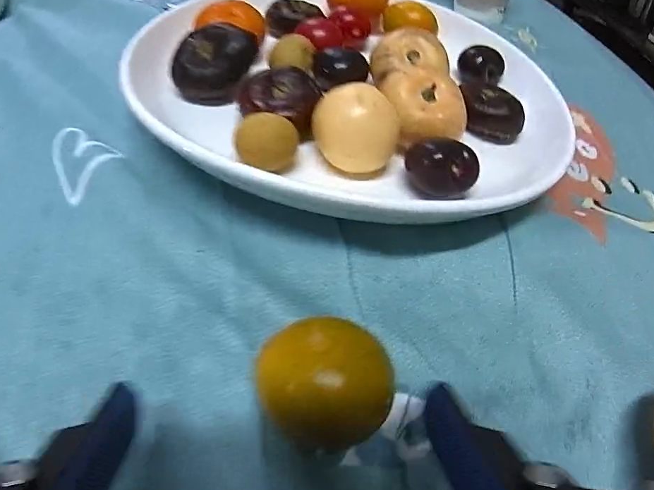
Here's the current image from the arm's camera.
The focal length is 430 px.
To grasp the round yellow-green fruit at x=323, y=375, what opening width is needed (millimetres)?
=> 36 mm
Determine the distance from the white oval plate at x=504, y=178 to the round yellow-green fruit at x=323, y=375. Measure in millimetres.
=> 149 mm
How far away from the viewer does the white oval plate sit (millimetres)?
=> 192 mm
